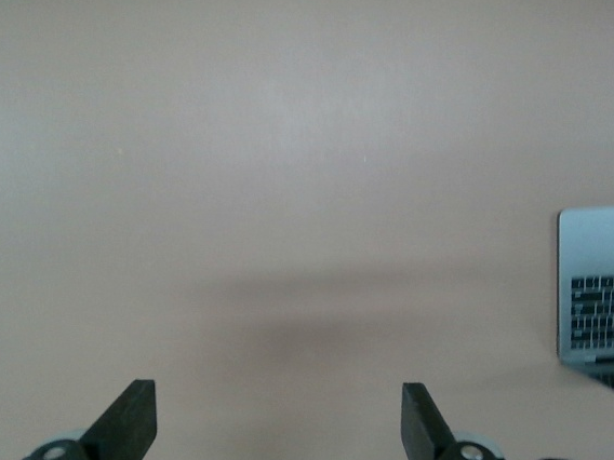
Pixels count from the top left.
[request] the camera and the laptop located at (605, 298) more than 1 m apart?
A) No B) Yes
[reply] A
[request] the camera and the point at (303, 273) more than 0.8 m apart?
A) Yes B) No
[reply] B
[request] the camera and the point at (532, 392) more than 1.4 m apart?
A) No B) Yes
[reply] A
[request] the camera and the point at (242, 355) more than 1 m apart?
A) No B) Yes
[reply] A
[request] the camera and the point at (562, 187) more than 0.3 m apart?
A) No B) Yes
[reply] B
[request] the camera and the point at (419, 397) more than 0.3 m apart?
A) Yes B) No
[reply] B
